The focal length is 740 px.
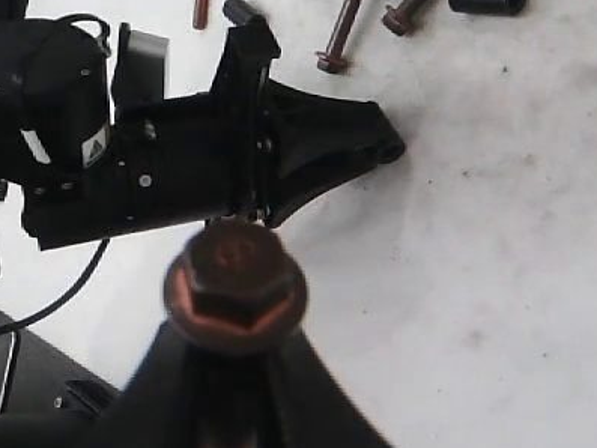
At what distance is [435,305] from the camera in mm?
385

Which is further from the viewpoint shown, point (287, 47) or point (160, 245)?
point (160, 245)

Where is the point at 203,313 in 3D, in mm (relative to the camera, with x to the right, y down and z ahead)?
(-13, 12, 102)

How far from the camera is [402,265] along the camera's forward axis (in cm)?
40.1

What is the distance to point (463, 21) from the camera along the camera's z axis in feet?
1.299

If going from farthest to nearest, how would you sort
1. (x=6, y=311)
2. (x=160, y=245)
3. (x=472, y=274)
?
(x=6, y=311) > (x=160, y=245) > (x=472, y=274)

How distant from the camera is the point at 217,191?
14.18 inches

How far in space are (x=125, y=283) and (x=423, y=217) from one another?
0.270 metres

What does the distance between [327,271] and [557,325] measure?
134mm

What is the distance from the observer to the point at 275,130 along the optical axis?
0.353m

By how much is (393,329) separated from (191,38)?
28.6 cm

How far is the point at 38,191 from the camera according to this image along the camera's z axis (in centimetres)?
33.2

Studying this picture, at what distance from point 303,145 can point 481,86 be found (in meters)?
0.098

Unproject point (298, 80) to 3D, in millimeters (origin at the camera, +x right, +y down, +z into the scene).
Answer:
(0, -93, 473)

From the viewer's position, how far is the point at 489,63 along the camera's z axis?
38.2cm

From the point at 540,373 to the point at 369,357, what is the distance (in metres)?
0.093

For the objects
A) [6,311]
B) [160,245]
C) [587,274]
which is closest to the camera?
[587,274]

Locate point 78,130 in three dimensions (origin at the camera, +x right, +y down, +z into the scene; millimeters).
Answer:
(-95, -41, 312)

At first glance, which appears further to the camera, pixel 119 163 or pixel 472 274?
pixel 472 274

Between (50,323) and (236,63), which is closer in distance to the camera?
(236,63)

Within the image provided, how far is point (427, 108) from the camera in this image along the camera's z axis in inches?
15.91

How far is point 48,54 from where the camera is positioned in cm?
30.2

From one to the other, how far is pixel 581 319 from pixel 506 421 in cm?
5.8
